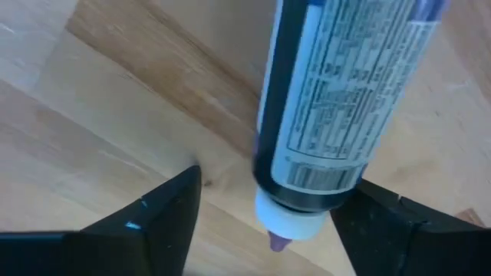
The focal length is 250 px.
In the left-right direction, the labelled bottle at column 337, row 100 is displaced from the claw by 0.4 inches to the right.
